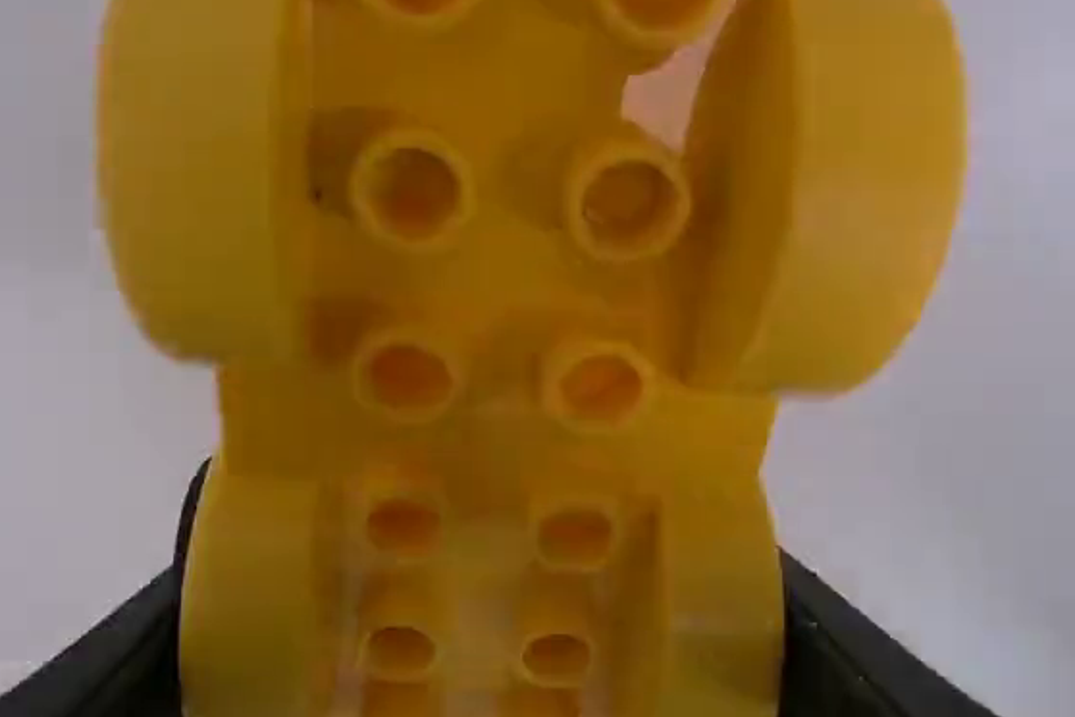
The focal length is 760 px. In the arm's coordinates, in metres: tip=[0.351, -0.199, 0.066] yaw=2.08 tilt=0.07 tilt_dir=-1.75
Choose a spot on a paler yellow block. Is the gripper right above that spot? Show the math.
Paler yellow block: pixel (503, 299)
Where the gripper would land: (478, 571)
Error right in the picture ≈ 0.003 m
Error up in the picture ≈ 0.044 m
Picture right, in the arm's axes = (cos(yaw), sin(yaw)) = (cos(2.08), sin(2.08)) = (-0.487, 0.873)
Picture up, in the arm's axes = (-sin(yaw), cos(yaw)) = (-0.873, -0.487)
Move = error right · picture right + error up · picture up = 0.003 · (-0.487, 0.873) + 0.044 · (-0.873, -0.487) = (-0.040, -0.019) m
Target = tip + move = (0.351, -0.199) + (-0.040, -0.019) = (0.311, -0.218) m
Length of the move = √((-0.040)² + (-0.019)²) = 0.044 m
Lined up (within 0.02 m)? 0.044 ≥ 0.02, so no
